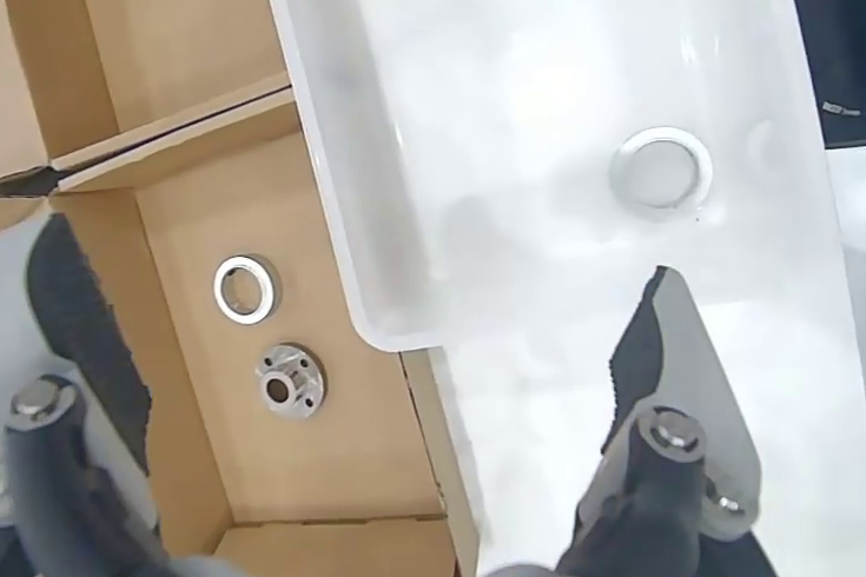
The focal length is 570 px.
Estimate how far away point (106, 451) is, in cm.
8.1
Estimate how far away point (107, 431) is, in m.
0.083
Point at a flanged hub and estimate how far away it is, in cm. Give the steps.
Pixel: (289, 372)
Edge pixels: (283, 343), (302, 419)
Span in pixels = sqrt((302 - 283)**2 + (419 - 343)**2) = 78 px
Physical span ~ 5.6 cm
Depth = focal length * physical span / span in pixels = 570 * 5.6 / 78 = 40.9 cm
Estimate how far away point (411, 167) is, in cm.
35.4
